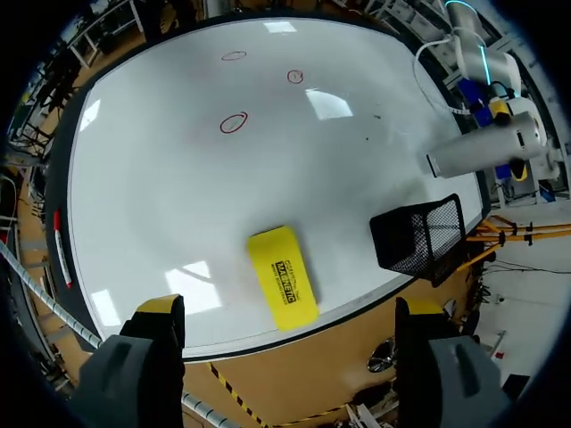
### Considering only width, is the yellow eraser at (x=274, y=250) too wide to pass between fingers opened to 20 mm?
Yes

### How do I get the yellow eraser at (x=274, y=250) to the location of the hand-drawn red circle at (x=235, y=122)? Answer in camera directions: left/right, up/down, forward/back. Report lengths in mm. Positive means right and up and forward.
[-54, +153, +28]

